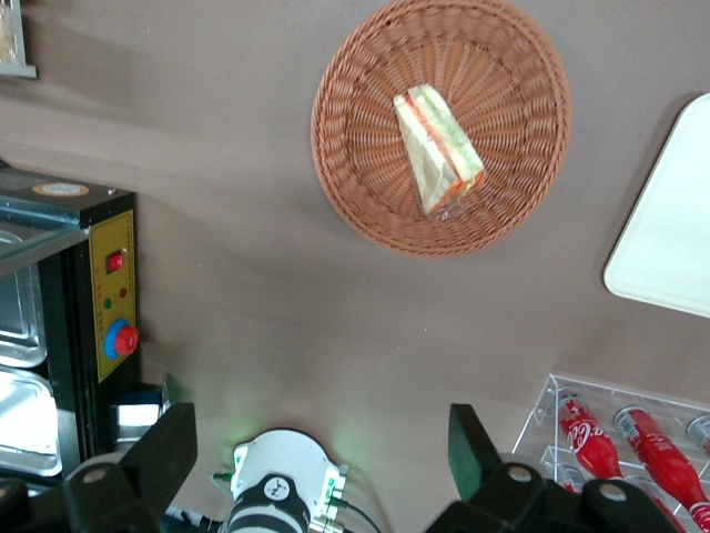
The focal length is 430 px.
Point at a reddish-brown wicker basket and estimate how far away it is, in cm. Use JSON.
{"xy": [355, 189], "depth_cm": 55.2}
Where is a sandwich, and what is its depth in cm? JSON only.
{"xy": [437, 150], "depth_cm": 44.8}
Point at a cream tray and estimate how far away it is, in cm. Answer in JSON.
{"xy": [666, 245], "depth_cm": 56.1}
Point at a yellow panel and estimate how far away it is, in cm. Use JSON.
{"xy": [100, 289], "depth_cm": 55.8}
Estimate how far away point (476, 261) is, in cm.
59.7
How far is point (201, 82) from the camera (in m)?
0.540
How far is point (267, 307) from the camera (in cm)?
65.3
